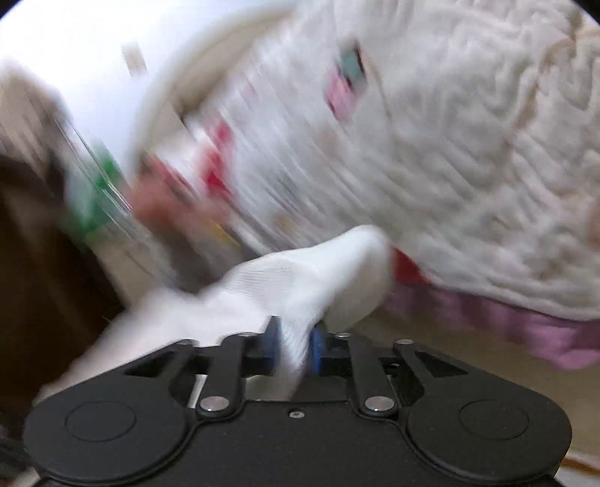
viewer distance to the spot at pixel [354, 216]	12.3 inches
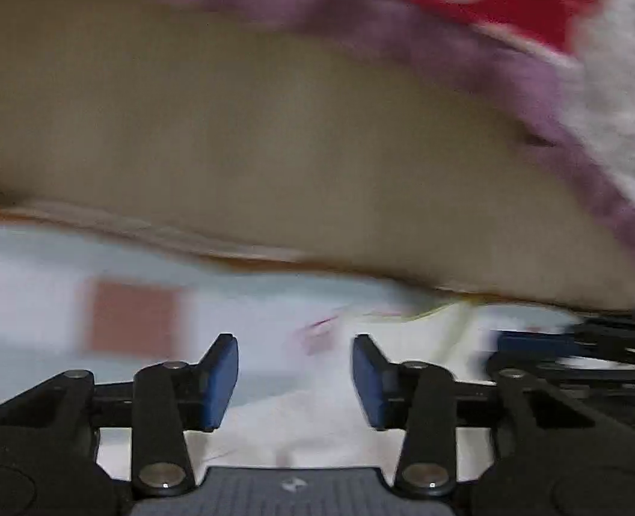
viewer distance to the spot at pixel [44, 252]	10.6 inches
